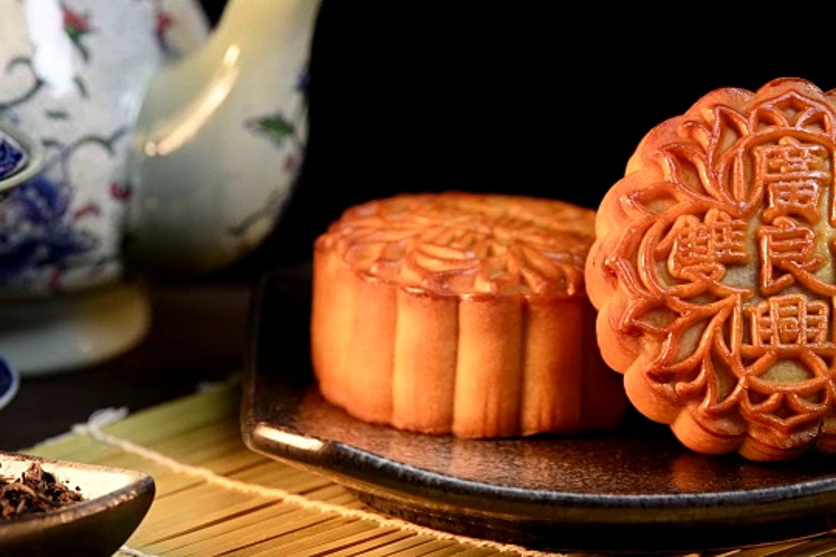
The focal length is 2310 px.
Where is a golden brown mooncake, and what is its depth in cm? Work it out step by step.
Location: (462, 316)
Edges: (313, 279), (620, 375)
Apparent size = √((620 - 313)² + (375 - 279)²) = 322 px
True size ≈ 8.0 cm
Depth = focal length × true size / apparent size = 2310 × 8.0 / 322 = 57.4 cm
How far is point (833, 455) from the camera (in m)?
0.554
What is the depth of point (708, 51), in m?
0.736
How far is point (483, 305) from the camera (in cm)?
56.6
